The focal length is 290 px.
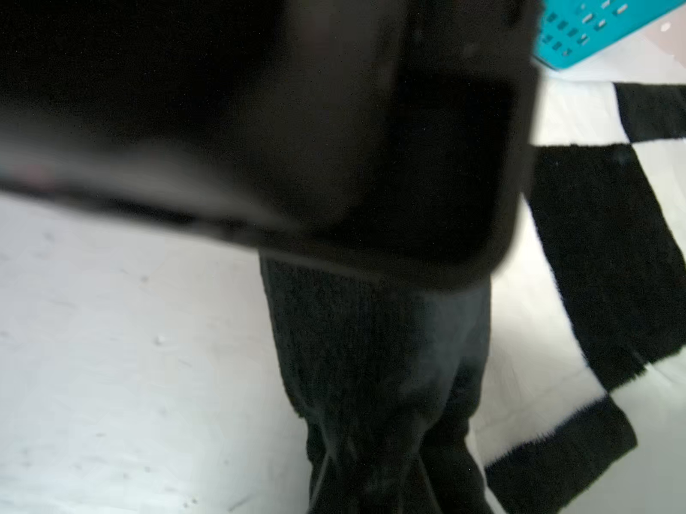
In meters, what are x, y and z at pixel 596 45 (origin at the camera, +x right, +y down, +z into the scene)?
(0.208, -0.162, 0.215)

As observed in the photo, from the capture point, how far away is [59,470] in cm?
10.6

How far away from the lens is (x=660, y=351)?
0.184 m

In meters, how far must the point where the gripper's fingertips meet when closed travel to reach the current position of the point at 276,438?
0.050

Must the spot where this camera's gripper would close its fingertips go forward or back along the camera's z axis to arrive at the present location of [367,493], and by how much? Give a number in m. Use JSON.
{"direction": "back", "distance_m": 0.035}

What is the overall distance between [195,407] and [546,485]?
0.178 metres

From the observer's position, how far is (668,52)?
30.2 cm

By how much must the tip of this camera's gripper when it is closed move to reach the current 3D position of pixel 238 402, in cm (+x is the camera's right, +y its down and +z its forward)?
(-5.2, 0.5, 2.7)

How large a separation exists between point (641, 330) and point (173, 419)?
0.280 m

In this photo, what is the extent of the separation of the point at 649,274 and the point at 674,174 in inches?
4.57

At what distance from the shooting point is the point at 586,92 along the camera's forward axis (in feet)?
0.738

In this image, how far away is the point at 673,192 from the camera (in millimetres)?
226

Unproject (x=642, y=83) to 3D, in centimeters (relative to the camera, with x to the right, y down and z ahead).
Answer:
(30.0, -16.2, 25.8)

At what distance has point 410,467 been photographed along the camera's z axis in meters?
0.063

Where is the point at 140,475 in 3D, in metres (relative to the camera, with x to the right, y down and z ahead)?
(-0.071, 0.072, 0.110)

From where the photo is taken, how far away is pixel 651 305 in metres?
0.188

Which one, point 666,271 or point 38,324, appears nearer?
point 38,324

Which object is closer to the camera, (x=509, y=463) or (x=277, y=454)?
(x=277, y=454)

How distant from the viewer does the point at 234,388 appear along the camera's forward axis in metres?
0.123

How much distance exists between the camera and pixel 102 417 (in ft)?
0.365

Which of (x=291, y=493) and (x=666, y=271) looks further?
(x=666, y=271)

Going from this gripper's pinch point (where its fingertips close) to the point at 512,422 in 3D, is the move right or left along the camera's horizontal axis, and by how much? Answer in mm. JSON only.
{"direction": "right", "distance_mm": 80}

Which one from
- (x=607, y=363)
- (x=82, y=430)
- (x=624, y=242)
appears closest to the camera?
(x=82, y=430)

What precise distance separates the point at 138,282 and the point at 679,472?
341 mm

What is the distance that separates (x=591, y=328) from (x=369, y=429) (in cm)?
18.4

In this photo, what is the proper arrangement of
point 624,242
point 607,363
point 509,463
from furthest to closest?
point 624,242 → point 607,363 → point 509,463

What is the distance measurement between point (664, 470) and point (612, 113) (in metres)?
0.257
